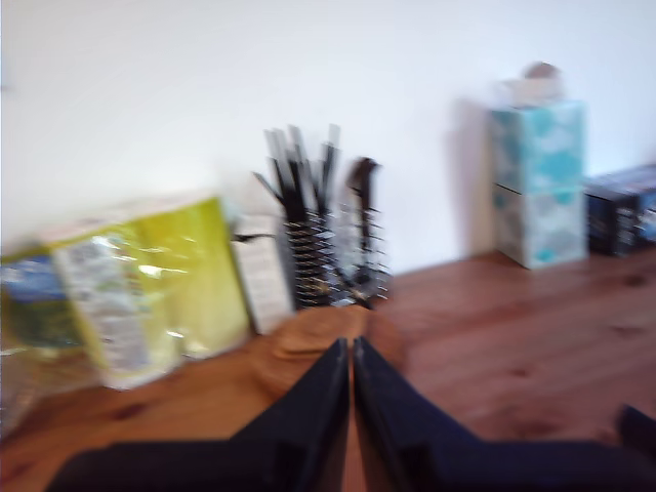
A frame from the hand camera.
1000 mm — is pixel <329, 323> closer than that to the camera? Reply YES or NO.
YES
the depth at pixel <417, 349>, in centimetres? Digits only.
57.9
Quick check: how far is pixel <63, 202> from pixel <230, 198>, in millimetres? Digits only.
230
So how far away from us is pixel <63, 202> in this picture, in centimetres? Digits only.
66.0
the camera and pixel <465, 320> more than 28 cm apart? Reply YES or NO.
YES
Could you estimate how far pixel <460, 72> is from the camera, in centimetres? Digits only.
73.5
